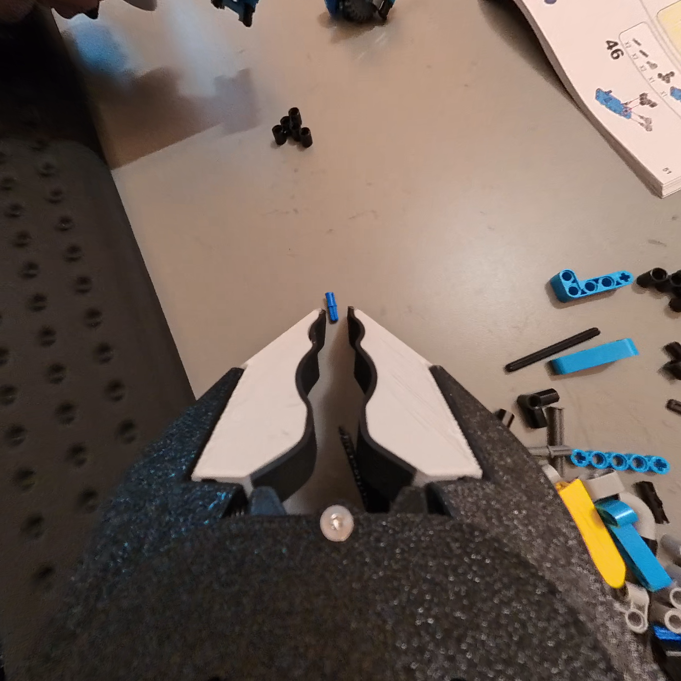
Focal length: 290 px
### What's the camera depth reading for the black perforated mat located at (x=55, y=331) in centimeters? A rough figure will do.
15 cm

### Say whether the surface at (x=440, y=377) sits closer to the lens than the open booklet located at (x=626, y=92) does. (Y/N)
Y

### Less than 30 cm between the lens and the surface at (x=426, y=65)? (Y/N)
Y

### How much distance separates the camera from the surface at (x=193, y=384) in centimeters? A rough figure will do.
16 cm

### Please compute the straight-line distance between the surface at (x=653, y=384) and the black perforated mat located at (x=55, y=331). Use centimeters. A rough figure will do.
30 cm

